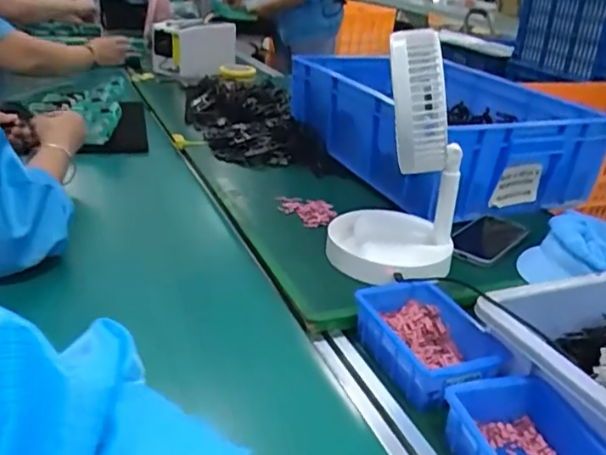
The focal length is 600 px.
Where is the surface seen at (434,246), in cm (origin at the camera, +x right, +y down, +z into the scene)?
(15.6, 2.3, 71.4)

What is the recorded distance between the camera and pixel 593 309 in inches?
24.04

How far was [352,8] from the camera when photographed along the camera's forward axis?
2.150 metres

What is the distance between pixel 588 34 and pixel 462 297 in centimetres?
106.2

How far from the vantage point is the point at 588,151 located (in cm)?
83.5

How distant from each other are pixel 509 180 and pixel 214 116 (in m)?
0.554

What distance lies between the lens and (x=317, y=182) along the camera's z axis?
0.967 meters

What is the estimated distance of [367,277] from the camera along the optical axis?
705mm

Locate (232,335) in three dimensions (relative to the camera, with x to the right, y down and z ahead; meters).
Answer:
(-0.161, 0.246, 1.366)

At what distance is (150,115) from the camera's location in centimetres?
111.2

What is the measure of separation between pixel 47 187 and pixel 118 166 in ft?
1.352

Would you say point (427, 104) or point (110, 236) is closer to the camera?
point (427, 104)

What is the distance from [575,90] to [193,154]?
88.6 centimetres

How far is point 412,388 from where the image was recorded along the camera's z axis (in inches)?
21.22

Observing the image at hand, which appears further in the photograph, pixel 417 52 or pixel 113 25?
pixel 113 25

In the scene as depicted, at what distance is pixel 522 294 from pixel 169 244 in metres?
0.805

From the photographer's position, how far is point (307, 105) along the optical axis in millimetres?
1004

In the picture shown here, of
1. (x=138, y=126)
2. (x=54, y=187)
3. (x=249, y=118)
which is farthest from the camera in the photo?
(x=249, y=118)

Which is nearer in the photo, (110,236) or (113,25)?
(110,236)

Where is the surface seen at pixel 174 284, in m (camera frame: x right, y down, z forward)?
(-0.277, 0.123, 1.291)

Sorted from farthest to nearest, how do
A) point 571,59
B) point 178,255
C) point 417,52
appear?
point 571,59, point 178,255, point 417,52

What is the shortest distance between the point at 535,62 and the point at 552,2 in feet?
0.536

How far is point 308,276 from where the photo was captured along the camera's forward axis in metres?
0.774
